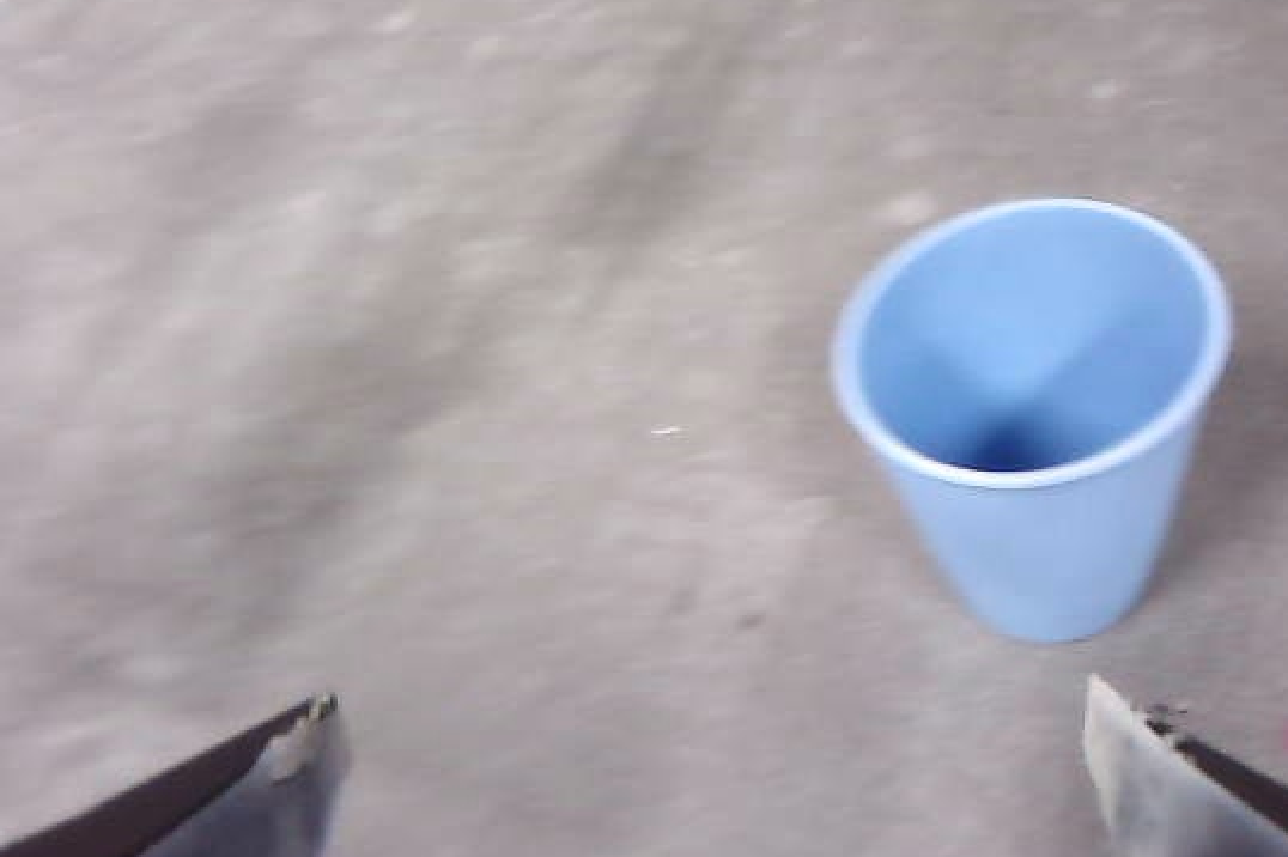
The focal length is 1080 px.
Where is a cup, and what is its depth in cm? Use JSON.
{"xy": [1033, 412], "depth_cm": 31.7}
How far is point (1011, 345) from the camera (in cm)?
29.8
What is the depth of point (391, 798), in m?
0.35
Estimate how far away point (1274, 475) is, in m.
0.32
